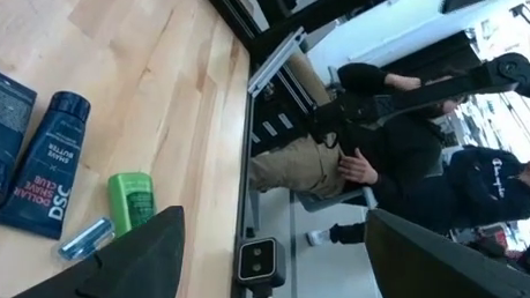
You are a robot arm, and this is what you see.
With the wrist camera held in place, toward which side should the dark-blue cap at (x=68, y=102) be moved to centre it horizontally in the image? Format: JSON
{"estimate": "right"}
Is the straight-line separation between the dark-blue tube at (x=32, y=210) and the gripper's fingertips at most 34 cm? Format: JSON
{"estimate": true}
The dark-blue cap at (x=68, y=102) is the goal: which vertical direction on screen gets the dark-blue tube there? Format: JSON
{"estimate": "up"}
